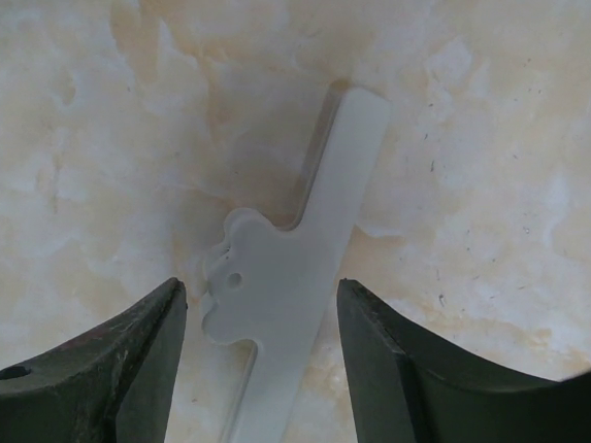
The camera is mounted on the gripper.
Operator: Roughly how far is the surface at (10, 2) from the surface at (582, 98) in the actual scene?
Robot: 20.9cm
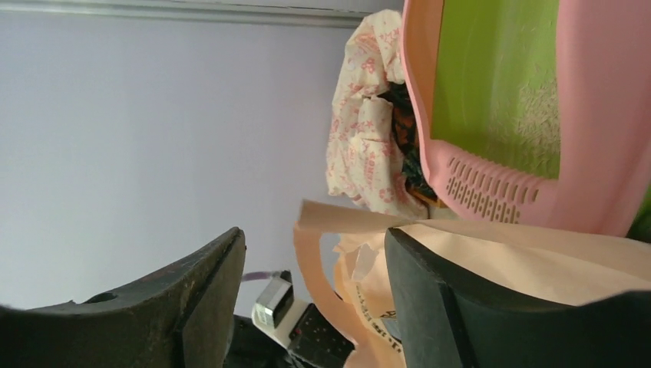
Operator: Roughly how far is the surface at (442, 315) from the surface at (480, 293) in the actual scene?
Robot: 1.1cm
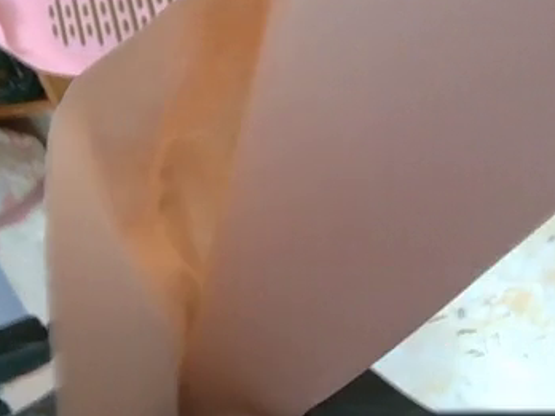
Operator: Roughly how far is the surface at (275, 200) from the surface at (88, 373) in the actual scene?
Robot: 3.2cm
